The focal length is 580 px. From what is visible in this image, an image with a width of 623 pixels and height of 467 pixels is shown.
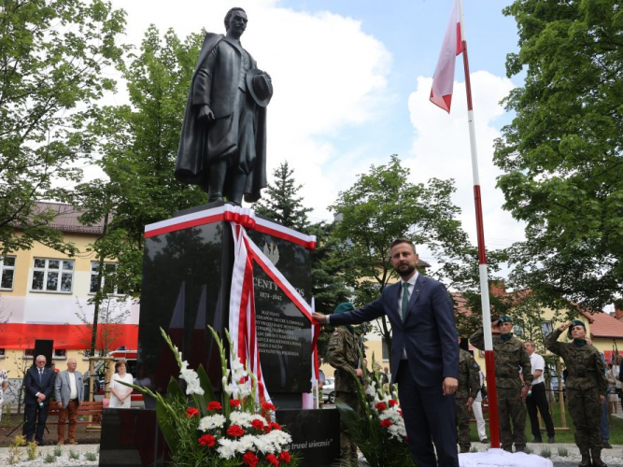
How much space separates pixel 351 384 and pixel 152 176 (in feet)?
43.5

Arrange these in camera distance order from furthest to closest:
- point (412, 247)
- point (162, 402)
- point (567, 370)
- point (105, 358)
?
1. point (105, 358)
2. point (567, 370)
3. point (412, 247)
4. point (162, 402)

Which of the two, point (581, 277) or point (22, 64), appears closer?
point (22, 64)

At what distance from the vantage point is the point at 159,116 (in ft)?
61.5

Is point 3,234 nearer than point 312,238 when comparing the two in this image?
No

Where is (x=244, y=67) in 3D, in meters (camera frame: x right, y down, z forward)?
(-0.67, -1.65, 5.79)

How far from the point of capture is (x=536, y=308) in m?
21.3

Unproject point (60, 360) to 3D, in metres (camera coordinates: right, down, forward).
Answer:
(-12.77, 6.48, 29.31)

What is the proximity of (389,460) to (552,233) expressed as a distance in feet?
39.2

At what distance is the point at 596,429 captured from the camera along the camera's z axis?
739 centimetres

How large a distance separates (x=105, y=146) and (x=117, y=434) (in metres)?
13.0

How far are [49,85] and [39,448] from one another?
9301 mm

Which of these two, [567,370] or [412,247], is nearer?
[412,247]

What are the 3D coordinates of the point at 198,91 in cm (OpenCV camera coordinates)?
(-107, -134, 549)

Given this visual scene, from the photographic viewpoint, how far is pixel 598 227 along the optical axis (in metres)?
12.9

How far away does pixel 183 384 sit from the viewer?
456 centimetres

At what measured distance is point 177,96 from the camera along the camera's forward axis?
18.8 metres

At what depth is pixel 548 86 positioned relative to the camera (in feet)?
48.7

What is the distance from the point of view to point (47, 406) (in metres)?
11.6

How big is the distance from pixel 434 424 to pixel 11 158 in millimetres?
13323

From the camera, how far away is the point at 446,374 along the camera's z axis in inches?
157

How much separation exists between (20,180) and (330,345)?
11.2 m

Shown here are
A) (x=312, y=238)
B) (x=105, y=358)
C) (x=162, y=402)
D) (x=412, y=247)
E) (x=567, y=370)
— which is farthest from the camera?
(x=105, y=358)
